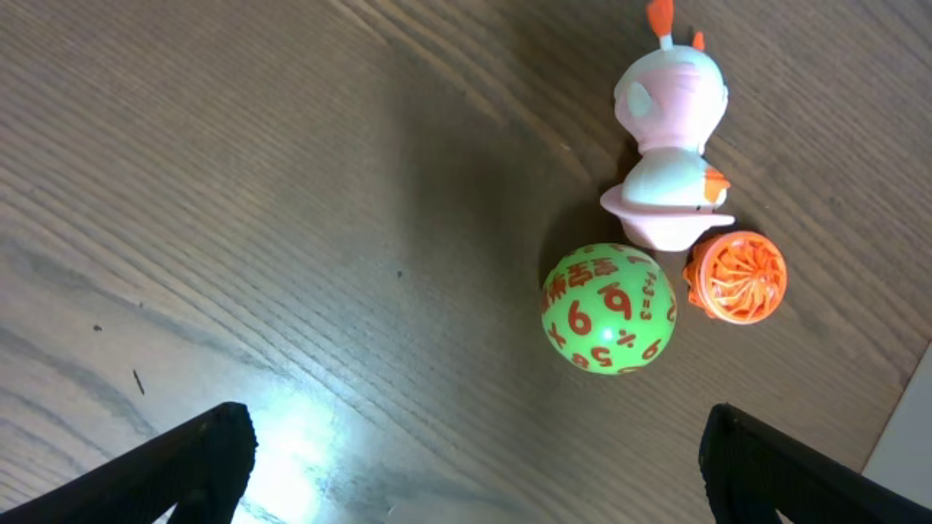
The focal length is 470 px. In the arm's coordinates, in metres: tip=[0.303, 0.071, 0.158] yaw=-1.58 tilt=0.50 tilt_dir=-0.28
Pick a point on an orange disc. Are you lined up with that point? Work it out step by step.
Orange disc: pixel (736, 270)
Where the gripper would land: (421, 331)
Error right in the picture ~ 0.172 m
Error up in the picture ~ 0.037 m
Picture right, in the arm's axes = (cos(yaw), sin(yaw)) = (cos(-1.58), sin(-1.58)) = (-0.009, -1.000)
Picture up, in the arm's axes = (-sin(yaw), cos(yaw)) = (1.000, -0.009)
Move = error right * picture right + error up * picture up = 0.172 * (-0.009, -1.000) + 0.037 * (1.000, -0.009) = (0.035, -0.172) m
Target = tip + move = (0.303, 0.071) + (0.035, -0.172) = (0.338, -0.101) m
Length of the move = sqrt(0.035**2 + (-0.172)**2) = 0.176 m
Lined up (within 0.02 m)? 0.176 >= 0.02, so no
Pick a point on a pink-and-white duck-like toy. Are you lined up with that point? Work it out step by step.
Pink-and-white duck-like toy: pixel (672, 92)
Where the gripper would land: (421, 331)
Error right in the picture ~ 0.119 m
Error up in the picture ~ 0.123 m
Picture right, in the arm's axes = (cos(yaw), sin(yaw)) = (cos(-1.58), sin(-1.58)) = (-0.009, -1.000)
Picture up, in the arm's axes = (-sin(yaw), cos(yaw)) = (1.000, -0.009)
Move = error right * picture right + error up * picture up = 0.119 * (-0.009, -1.000) + 0.123 * (1.000, -0.009) = (0.122, -0.120) m
Target = tip + move = (0.303, 0.071) + (0.122, -0.120) = (0.425, -0.049) m
Length of the move = sqrt(0.122**2 + (-0.120)**2) = 0.171 m
Lined up (within 0.02 m)? 0.171 >= 0.02, so no
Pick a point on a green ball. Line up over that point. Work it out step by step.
Green ball: pixel (609, 299)
Where the gripper would land: (421, 331)
Error right in the picture ~ 0.079 m
Error up in the picture ~ 0.022 m
Picture right, in the arm's axes = (cos(yaw), sin(yaw)) = (cos(-1.58), sin(-1.58)) = (-0.009, -1.000)
Picture up, in the arm's axes = (-sin(yaw), cos(yaw)) = (1.000, -0.009)
Move = error right * picture right + error up * picture up = 0.079 * (-0.009, -1.000) + 0.022 * (1.000, -0.009) = (0.021, -0.079) m
Target = tip + move = (0.303, 0.071) + (0.021, -0.079) = (0.324, -0.008) m
Length of the move = sqrt(0.021**2 + (-0.079)**2) = 0.082 m
Lined up already (within 0.02 m)? 0.082 >= 0.02, so no
